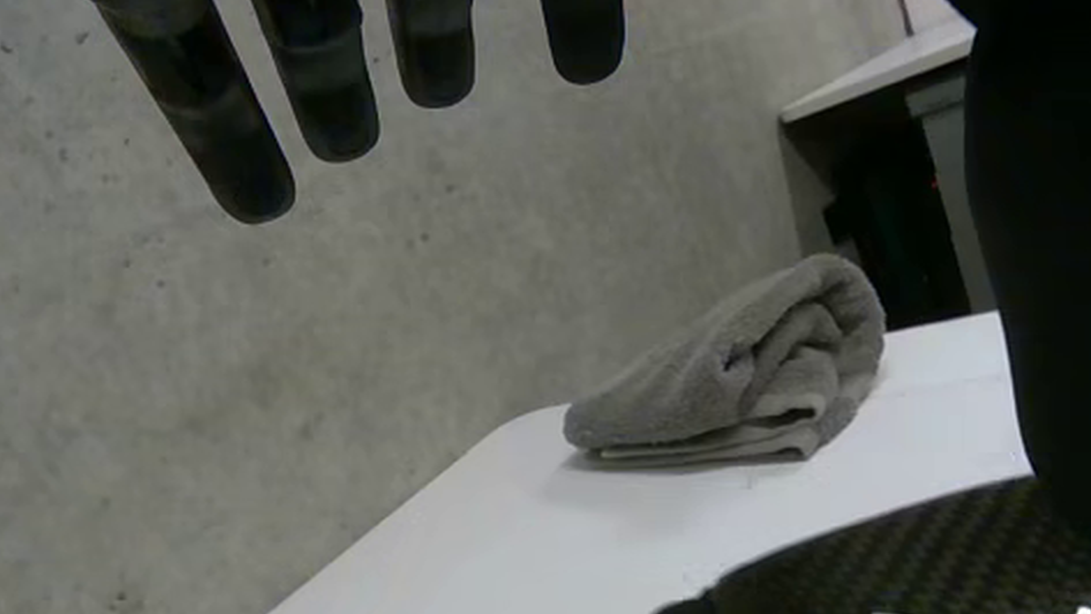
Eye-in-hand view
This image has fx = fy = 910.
The grey towel measures 10.4 cm across.
The longest visible dimension of the grey towel is 20.4 cm.
